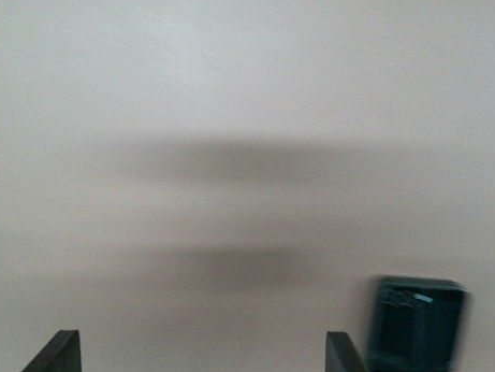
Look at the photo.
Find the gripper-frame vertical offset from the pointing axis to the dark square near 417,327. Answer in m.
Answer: It's 0.061 metres down.
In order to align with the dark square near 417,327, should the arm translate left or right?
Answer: Right, judging by the image.
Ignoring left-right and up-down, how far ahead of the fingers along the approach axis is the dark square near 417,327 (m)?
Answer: 0.148 metres in the pointing direction.
